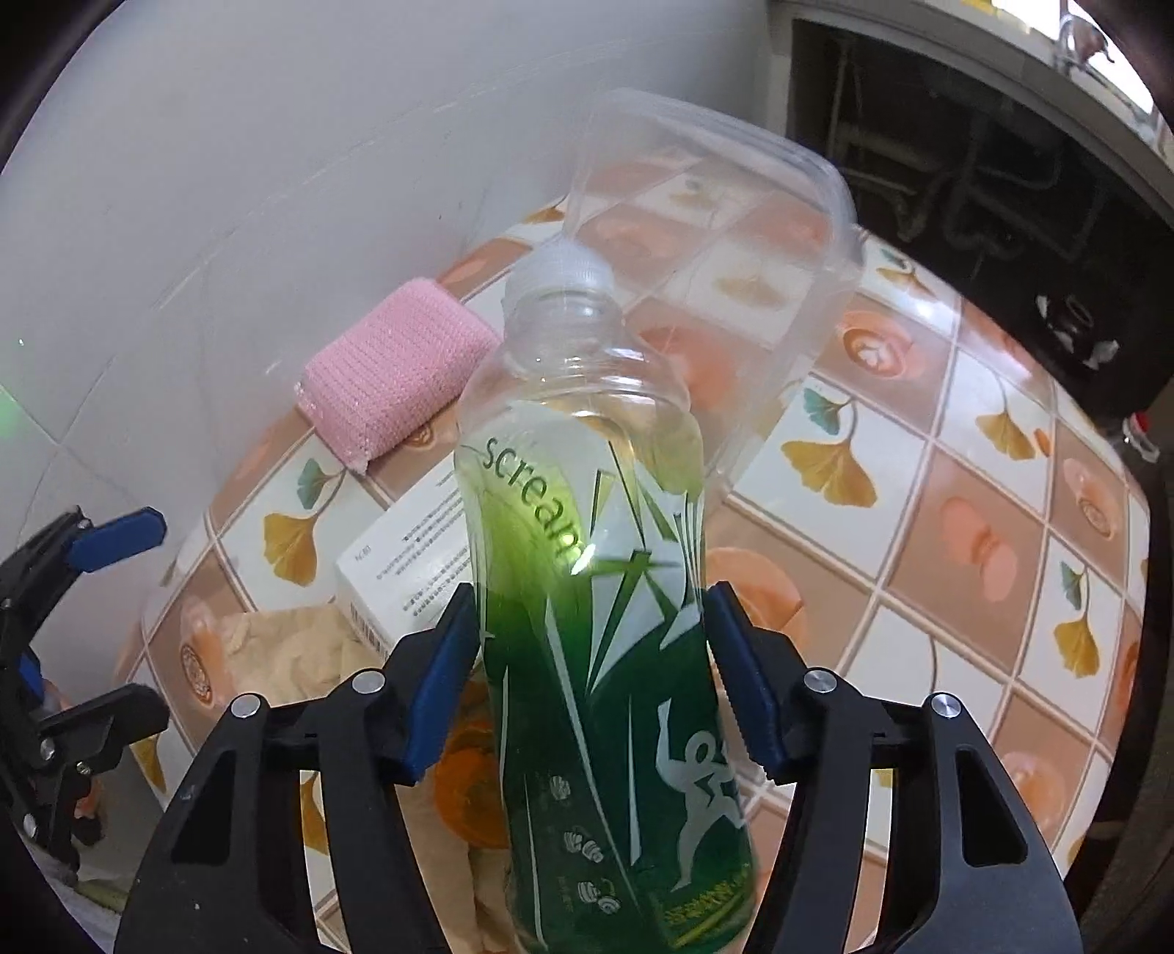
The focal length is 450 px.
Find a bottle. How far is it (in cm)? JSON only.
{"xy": [580, 439], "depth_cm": 9.0}
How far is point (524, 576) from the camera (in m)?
0.084
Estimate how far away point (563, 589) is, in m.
0.081
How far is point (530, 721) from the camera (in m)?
0.075
